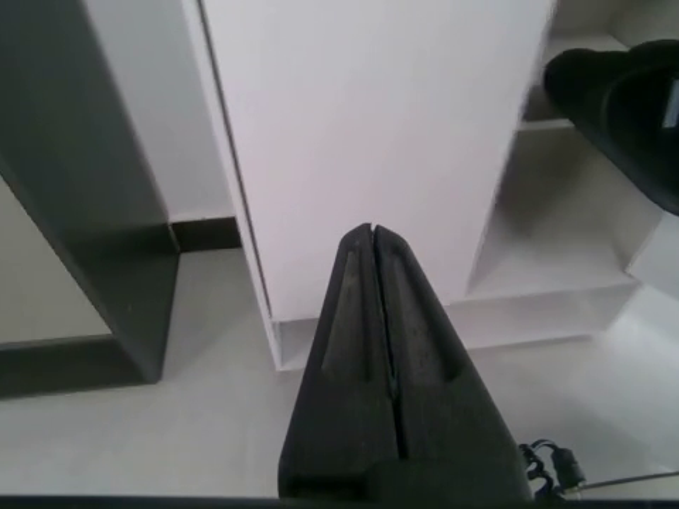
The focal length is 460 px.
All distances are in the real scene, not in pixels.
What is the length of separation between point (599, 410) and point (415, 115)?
45.2 cm

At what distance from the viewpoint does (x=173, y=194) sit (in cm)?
67.4

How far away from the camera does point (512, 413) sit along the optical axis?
563 millimetres

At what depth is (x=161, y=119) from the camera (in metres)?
0.587

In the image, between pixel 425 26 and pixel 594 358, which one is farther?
pixel 594 358

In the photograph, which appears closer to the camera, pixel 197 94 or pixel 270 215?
pixel 270 215

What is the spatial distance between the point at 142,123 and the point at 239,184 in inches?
11.79

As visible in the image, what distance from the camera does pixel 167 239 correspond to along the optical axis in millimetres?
694

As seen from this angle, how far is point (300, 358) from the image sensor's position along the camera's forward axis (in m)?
0.605

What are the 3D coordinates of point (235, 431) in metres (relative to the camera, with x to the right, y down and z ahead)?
(-0.126, 0.215, 0.551)

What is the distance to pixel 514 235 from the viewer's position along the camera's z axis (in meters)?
0.572

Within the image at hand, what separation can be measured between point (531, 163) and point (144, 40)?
52.2 cm

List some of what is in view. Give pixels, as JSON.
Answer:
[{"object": "black slippers", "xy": [676, 120]}]

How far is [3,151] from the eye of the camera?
12.95 inches

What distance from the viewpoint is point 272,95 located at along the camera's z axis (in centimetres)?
31.7

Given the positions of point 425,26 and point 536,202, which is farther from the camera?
point 536,202

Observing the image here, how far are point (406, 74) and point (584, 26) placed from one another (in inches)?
14.04

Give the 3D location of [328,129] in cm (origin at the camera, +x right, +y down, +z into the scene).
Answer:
(-0.8, -9.2, 34.2)
